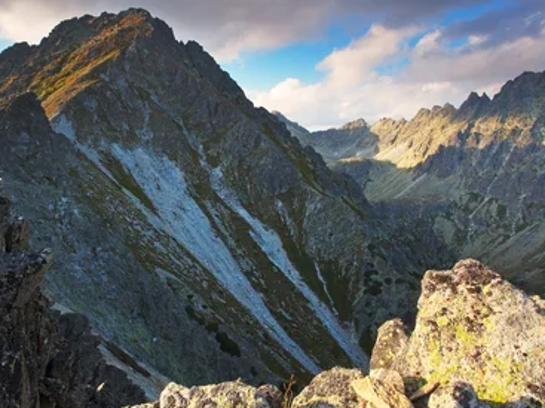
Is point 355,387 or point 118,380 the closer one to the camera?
point 355,387

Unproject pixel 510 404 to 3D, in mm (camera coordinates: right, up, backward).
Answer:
(5091, -4373, -11167)

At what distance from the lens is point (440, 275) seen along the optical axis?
14871 mm

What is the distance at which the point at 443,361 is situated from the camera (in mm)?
12865

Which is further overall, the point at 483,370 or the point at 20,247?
the point at 20,247

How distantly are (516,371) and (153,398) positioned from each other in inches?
1524

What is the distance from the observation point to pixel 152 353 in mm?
66611

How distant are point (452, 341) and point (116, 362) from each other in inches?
1699

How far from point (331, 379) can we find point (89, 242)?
7026 cm

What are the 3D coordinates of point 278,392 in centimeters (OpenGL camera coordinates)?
(8, -497, -1258)

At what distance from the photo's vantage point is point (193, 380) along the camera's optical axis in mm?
69045

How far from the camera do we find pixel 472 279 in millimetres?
14023

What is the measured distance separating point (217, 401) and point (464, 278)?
25.4 feet

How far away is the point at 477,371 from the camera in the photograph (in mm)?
12237

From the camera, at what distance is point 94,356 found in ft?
138

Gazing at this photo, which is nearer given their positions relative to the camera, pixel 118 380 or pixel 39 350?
pixel 39 350

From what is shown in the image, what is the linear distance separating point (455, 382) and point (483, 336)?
2.30 m

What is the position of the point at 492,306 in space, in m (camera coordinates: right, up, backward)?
(5.55, -2.62, -13.01)

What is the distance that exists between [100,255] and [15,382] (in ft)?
175

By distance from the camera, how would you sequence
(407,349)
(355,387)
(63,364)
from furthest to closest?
(63,364)
(407,349)
(355,387)

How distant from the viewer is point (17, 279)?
2740cm

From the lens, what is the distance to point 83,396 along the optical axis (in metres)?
30.9

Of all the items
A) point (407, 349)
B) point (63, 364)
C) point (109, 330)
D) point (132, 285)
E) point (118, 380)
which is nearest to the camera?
point (407, 349)
